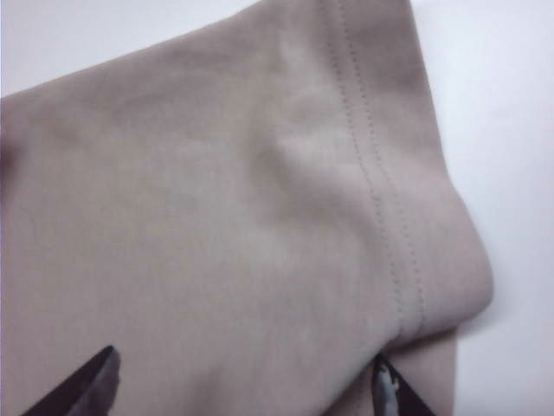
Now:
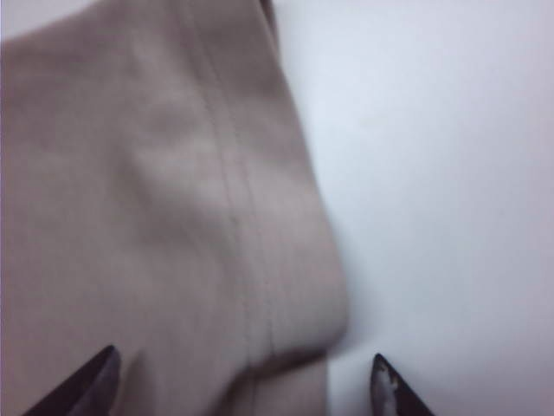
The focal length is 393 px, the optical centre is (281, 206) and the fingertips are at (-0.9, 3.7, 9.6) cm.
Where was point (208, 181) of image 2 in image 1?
[345, 165]
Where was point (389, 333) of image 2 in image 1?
[521, 313]
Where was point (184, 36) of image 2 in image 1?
[330, 36]
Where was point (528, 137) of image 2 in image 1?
out of view
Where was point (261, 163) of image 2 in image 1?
[393, 149]
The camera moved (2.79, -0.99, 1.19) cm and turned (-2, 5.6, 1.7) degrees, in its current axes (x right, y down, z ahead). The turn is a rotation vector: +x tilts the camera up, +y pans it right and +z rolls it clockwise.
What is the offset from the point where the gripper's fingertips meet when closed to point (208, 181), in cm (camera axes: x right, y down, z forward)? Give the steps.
Same point in image 1: (345, 165)
Lens distortion: small
With the camera's turn undone = (345, 165) rotated by (2, -5.6, -1.7) degrees = (305, 150)
Disparity in x = 305 - 208 = 97 px
Pixels from centre = 305 - 281 = 24 px
Depth = (focal length * move right - pixels from centre * move ahead) / disparity = (393 * 2.79 - 24 * 1.19) / 97 = (1096.47 - 28.56) / 97 = 1067.91 / 97 = 11.0 cm
Right of the camera = (x - centre x) * depth / focal length = (208 - 281) * 11.0 / 393 = -2.0 cm
Down from the camera = (y - centre y) * depth / focal length = (181 - 206) * 11.0 / 393 = -0.7 cm
From the fingertips = (right, down, depth) - fingertips = (-2.0, -0.7, 11.0) - (-0.9, 3.7, 9.6) = (-1.1, -4.4, 1.4) cm
Between the fingers? no
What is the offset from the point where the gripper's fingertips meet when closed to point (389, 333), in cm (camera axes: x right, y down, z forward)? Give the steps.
Same point in image 1: (521, 313)
Lens distortion: small
With the camera's turn undone = (521, 313) rotated by (2, -5.6, -1.7) degrees = (472, 287)
Disparity in x = 472 - 389 = 83 px
Pixels from centre = 472 - 281 = 191 px
Depth = (focal length * move right - pixels from centre * move ahead) / disparity = (393 * 2.79 - 191 * 1.19) / 83 = (1096.47 - 227.29) / 83 = 869.18 / 83 = 10.5 cm
Right of the camera = (x - centre x) * depth / focal length = (389 - 281) * 10.5 / 393 = 2.9 cm
Down from the camera = (y - centre y) * depth / focal length = (333 - 206) * 10.5 / 393 = 3.4 cm
From the fingertips = (right, down, depth) - fingertips = (2.9, 3.4, 10.5) - (-0.9, 3.7, 9.6) = (3.8, -0.3, 0.9) cm
Between the fingers? maybe
